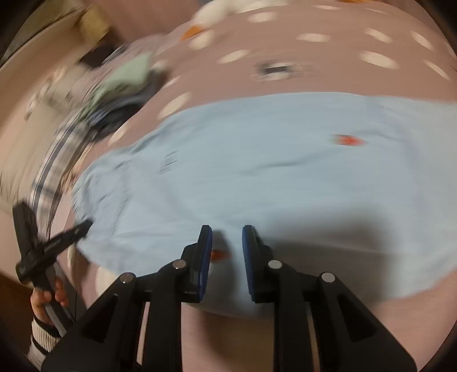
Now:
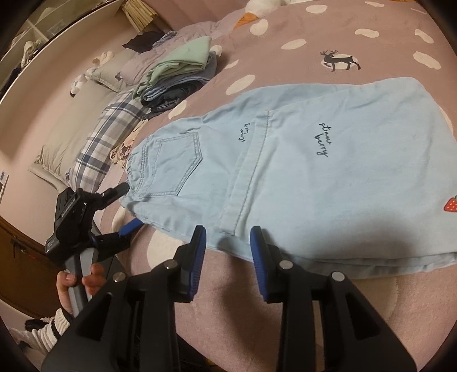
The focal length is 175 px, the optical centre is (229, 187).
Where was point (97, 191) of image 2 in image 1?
[52, 221]
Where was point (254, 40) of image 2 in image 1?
[197, 53]
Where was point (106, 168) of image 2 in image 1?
[58, 197]
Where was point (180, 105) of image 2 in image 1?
[119, 130]
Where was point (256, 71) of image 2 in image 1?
[192, 88]
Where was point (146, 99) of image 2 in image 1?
[90, 123]
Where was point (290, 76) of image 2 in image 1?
[221, 94]
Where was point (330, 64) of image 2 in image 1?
[266, 75]
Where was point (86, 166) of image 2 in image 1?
[40, 196]
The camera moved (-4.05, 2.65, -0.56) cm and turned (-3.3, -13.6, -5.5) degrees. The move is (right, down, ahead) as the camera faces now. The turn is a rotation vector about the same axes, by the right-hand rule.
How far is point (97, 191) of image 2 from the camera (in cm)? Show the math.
In image 1: (52, 221)
Lens distortion: too large to triangulate
Depth by eye ~ 55.9 cm
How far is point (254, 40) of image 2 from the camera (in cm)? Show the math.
In image 1: (197, 53)
Lens distortion: too large to triangulate
Depth by eye ~ 38.2 cm
